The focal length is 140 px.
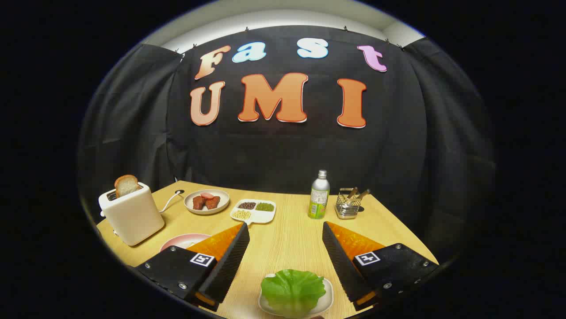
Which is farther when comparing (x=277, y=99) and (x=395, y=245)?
(x=277, y=99)

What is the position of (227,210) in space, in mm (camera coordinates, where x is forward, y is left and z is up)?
(508, 232, -203)

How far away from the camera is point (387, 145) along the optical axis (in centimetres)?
67.6

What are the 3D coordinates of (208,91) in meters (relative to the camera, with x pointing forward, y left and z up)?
(0.757, 0.535, 0.570)

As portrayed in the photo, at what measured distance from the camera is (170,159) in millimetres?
886

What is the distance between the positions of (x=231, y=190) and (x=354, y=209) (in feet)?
1.936

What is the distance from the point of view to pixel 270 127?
741 mm

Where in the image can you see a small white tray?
[328,299]

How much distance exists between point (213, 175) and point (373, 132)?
40.15 inches

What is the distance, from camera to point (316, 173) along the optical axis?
756mm

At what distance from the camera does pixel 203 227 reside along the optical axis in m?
0.375

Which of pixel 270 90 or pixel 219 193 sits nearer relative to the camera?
pixel 219 193

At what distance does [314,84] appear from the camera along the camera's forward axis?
2.131 ft

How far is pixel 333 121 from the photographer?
0.683 metres

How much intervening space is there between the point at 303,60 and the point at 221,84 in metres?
0.532

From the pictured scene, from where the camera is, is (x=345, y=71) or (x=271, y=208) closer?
(x=271, y=208)

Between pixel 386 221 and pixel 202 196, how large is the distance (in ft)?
2.510

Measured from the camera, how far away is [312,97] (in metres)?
0.669
